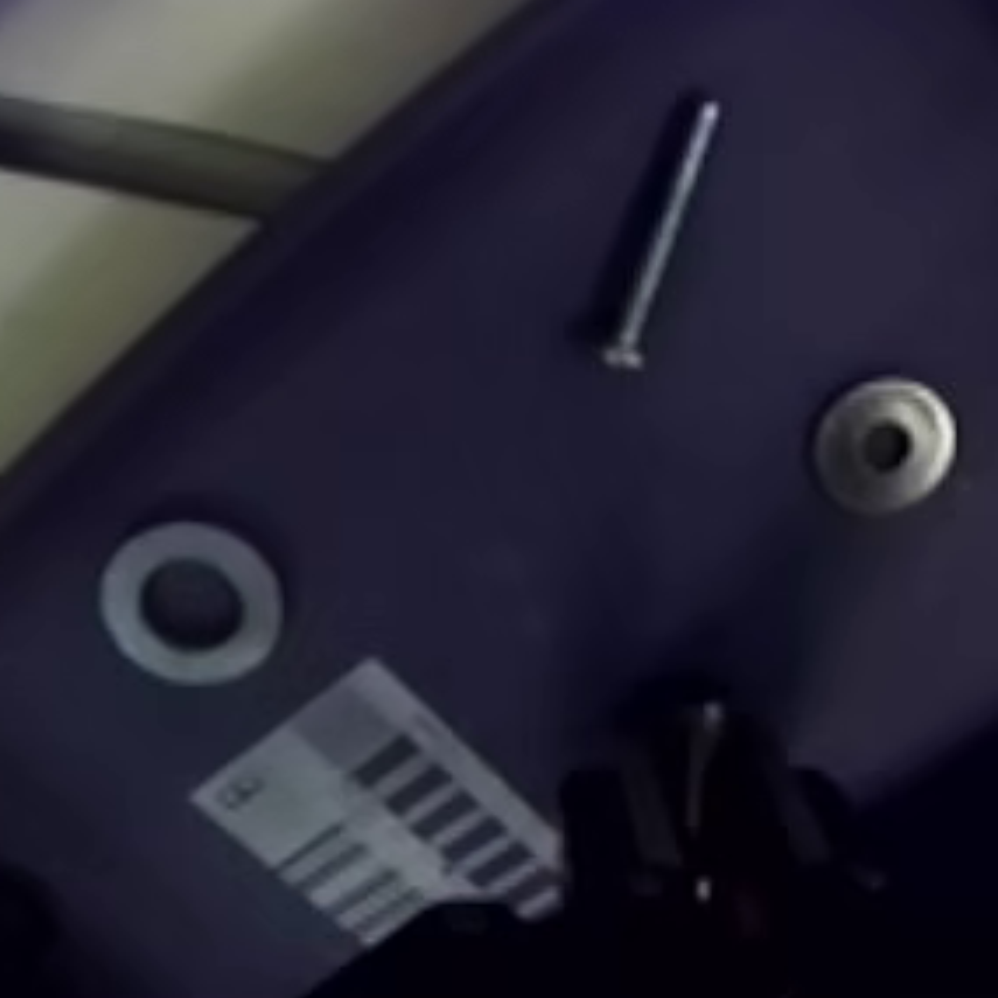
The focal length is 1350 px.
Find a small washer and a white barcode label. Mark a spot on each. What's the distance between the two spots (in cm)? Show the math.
Small washer: pixel (194, 656), depth ≈ 17.1 cm
White barcode label: pixel (365, 803), depth ≈ 18.7 cm
Difference in the image plane ≈ 2.9 cm
Depth difference = 18.7 - 17.1 = 1.6 cm
Distance = √(difference in the image plane² + depth difference²) = √(2.9² + 1.6²) = 3.3 cm
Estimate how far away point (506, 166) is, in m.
0.141
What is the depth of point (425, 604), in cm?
17.0
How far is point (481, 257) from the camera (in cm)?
14.7
